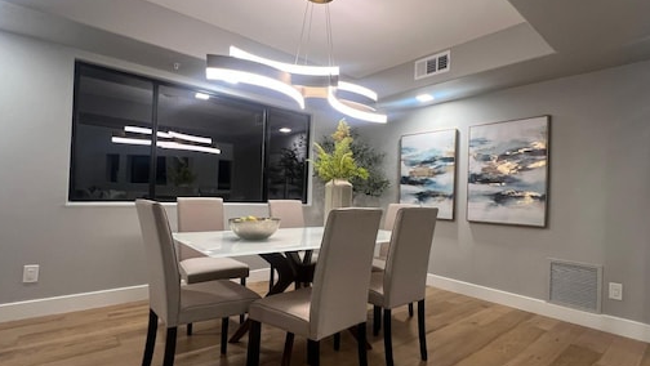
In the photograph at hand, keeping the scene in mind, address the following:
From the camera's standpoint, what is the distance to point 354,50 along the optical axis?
3576 millimetres

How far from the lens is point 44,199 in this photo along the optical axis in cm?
306

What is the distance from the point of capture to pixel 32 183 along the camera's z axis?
9.90ft

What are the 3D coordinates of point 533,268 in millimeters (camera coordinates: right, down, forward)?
(2024, 832, 3168)

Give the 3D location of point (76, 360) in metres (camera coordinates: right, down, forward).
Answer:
(-1.51, 1.09, 2.23)

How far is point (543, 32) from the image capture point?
7.53 feet

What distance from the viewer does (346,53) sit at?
3.65 m

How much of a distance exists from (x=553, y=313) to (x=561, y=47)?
7.57 ft

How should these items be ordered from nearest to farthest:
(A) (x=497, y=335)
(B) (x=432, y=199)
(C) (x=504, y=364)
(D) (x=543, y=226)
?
1. (C) (x=504, y=364)
2. (A) (x=497, y=335)
3. (D) (x=543, y=226)
4. (B) (x=432, y=199)

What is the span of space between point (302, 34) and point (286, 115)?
4.81 feet

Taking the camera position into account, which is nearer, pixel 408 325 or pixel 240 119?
pixel 408 325

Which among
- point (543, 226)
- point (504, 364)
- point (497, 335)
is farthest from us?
point (543, 226)

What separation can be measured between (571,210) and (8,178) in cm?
471

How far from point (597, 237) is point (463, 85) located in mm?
1853

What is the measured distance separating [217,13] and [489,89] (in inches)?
106

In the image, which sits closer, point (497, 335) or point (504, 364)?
point (504, 364)

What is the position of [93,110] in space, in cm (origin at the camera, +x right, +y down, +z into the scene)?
(-207, -65, 334)

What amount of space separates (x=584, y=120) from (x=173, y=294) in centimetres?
345

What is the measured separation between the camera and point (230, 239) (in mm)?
2204

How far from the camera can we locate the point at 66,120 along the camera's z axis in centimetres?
315

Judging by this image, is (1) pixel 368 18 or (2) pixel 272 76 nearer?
(2) pixel 272 76

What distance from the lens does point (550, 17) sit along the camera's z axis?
2097 millimetres

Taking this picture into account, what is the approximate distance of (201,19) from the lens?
3146mm
